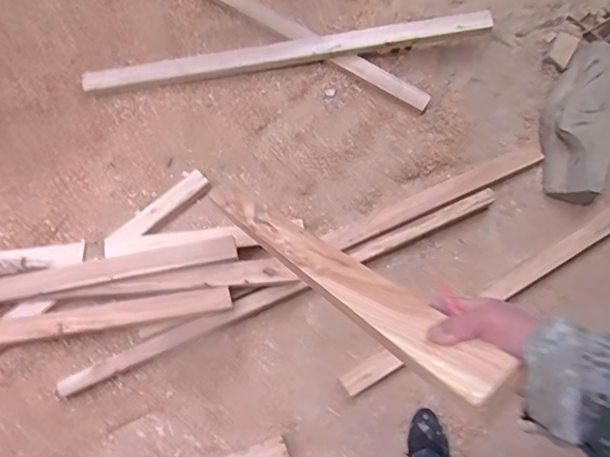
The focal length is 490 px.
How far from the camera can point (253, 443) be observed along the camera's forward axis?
1224mm

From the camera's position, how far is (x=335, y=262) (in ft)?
2.279

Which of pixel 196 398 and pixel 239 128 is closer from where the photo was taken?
pixel 196 398

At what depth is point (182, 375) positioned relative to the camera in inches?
50.48

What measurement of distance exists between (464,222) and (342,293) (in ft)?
3.150

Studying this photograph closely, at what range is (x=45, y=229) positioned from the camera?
1365mm

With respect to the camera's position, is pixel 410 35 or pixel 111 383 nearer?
pixel 111 383

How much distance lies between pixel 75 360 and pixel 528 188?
4.553 ft

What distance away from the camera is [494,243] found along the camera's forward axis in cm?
149.1

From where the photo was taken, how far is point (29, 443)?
3.889 feet

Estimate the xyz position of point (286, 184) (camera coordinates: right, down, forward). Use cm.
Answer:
(-5.7, -13.3, 147.3)

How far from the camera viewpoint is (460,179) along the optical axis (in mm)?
1509

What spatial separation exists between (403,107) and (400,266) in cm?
50.1

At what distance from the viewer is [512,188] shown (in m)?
1.518

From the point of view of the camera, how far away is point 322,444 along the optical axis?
4.097ft

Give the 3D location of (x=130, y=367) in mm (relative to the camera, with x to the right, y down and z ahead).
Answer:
(-466, 372, 1272)

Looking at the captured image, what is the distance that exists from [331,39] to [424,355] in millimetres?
1321

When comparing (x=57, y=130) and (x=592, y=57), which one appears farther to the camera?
(x=592, y=57)

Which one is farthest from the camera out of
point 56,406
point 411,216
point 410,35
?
point 410,35

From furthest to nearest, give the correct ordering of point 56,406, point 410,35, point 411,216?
point 410,35, point 411,216, point 56,406

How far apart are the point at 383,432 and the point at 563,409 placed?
0.906 m

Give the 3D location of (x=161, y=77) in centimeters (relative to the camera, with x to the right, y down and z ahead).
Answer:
(-46.0, -48.6, 153.2)

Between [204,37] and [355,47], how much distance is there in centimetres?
49.9
